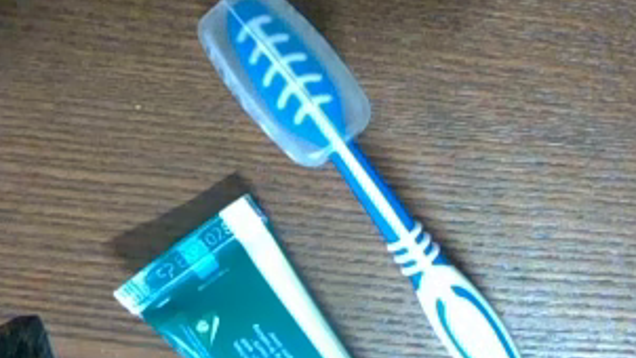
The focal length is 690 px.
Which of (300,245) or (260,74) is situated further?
(300,245)

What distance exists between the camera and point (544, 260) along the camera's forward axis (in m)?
0.159

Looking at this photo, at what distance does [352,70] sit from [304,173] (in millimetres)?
25

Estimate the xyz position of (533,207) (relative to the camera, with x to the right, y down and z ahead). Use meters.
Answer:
(0.050, 0.007, 0.156)

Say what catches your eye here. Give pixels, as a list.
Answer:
- clear head cap (287, 78)

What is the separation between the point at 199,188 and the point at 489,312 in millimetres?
69

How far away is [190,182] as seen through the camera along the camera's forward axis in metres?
0.155

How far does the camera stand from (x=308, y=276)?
0.524ft

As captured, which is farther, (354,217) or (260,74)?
(354,217)

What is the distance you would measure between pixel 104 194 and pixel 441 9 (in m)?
0.084

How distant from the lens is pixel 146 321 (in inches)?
6.05

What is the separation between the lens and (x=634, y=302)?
0.532 feet

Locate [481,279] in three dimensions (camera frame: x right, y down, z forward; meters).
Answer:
(0.039, 0.023, 0.160)

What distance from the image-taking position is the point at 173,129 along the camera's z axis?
152 mm

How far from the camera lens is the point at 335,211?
0.156 metres

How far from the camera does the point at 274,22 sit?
127 mm
